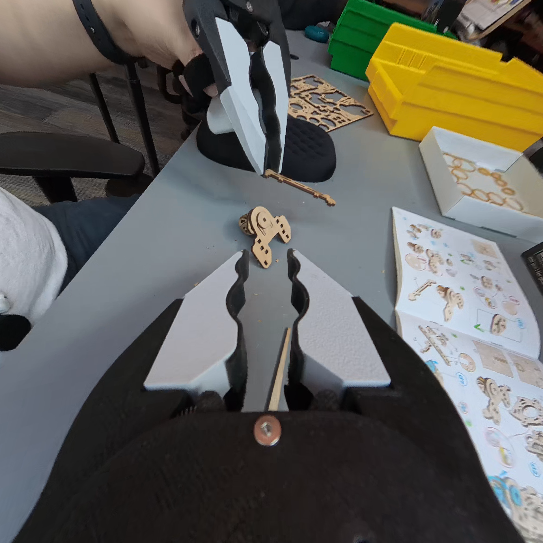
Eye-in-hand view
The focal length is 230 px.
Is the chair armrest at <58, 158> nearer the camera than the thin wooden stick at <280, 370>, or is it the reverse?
thin wooden stick
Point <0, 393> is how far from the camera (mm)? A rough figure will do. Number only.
130
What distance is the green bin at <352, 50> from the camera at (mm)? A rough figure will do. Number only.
531
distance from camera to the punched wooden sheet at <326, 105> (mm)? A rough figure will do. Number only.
416
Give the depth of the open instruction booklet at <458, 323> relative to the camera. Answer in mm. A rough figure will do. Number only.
214
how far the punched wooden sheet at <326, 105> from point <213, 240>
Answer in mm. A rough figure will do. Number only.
372
